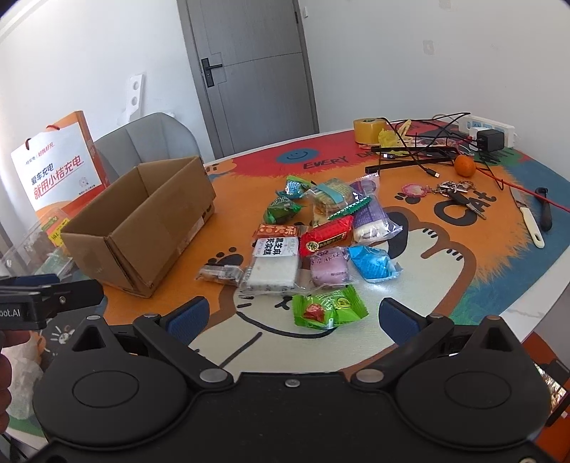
Which way should the camera turn, left or right, for the blue packet at pixel x=372, y=264 to leave the frame before whatever is at the centre of the current view does?
left

With two side-by-side cameras at this spot, which would have the bigger pixel offset between views: the power strip or the red packet at pixel x=326, y=237?
the red packet

To put the power strip on the opposite side of the green packet at pixel x=330, y=306 in the camera's view, should it be moved right or left?
left

Looking from the bottom of the picture upward, is the power strip seen later than the blue packet at pixel x=372, y=264?
yes

If someone blew on the power strip from the side facing away from the middle of the photo, which way would it drift in the image, left or right?
left

If a crop box centered on the tape roll were slid until it was centered on the white cake, would it slide left or right?
left

